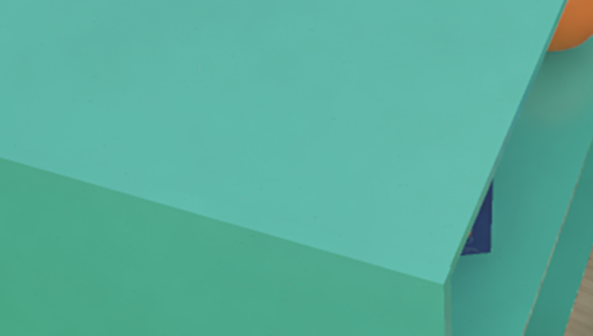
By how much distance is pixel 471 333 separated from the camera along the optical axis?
52.4cm

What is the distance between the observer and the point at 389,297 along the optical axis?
33.4cm

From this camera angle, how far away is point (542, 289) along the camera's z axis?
2.496ft

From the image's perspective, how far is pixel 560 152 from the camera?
0.59 metres

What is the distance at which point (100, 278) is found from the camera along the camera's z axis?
40.9cm
